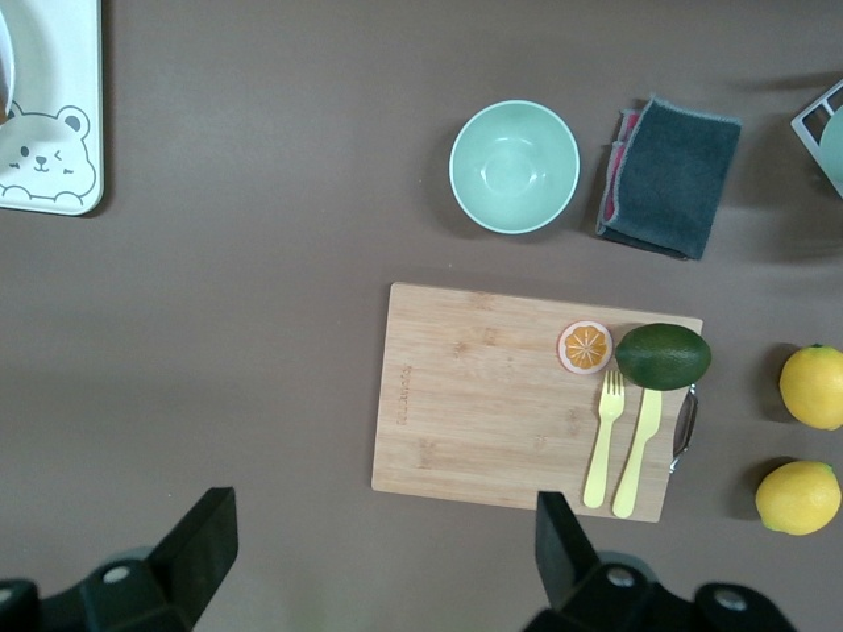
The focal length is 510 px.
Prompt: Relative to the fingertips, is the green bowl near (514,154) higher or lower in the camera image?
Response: higher

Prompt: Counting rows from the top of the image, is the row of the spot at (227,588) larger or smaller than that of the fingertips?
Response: larger

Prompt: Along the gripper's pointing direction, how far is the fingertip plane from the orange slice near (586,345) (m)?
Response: 0.369 metres

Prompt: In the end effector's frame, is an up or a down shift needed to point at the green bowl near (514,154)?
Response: up

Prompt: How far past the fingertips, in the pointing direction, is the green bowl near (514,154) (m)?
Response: 0.364 metres

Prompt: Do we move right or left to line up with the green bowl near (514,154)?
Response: right

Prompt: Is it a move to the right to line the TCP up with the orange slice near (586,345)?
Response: yes

